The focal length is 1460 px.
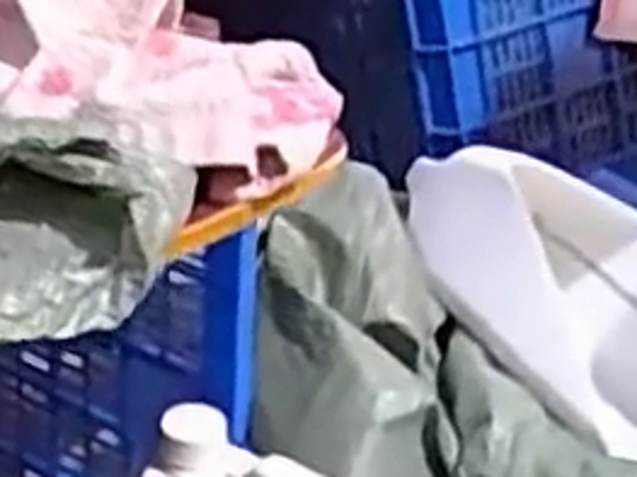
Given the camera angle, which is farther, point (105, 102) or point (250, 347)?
point (250, 347)

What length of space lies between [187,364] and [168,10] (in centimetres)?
27.1

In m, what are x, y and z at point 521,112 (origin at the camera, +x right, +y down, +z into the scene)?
(0.215, -0.133, 1.548)

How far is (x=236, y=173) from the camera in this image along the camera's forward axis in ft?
2.36

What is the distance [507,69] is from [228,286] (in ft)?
2.18

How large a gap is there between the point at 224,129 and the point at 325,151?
81 millimetres

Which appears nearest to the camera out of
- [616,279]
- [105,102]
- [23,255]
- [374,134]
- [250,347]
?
[23,255]

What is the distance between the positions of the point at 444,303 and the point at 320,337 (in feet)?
0.49

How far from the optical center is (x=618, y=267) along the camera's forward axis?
1222 millimetres

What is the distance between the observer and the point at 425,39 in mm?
1495

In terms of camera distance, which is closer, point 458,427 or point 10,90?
point 10,90

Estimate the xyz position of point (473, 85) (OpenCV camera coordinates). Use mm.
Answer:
(162, -160, 1529)

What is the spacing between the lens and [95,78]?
740 mm

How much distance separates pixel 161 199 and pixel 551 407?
0.44 metres

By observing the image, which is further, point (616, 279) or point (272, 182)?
point (616, 279)

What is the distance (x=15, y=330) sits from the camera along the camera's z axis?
0.60 m

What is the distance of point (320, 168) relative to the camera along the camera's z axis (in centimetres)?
79.0

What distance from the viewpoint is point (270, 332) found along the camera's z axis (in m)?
1.01

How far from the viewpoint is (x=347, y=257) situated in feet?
3.43

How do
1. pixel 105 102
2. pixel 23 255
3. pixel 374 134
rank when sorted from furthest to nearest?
1. pixel 374 134
2. pixel 105 102
3. pixel 23 255

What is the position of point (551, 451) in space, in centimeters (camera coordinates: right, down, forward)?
(15.0, 13.7, 96.8)

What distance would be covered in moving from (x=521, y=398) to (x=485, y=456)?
2.21 inches

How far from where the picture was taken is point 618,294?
1183 mm
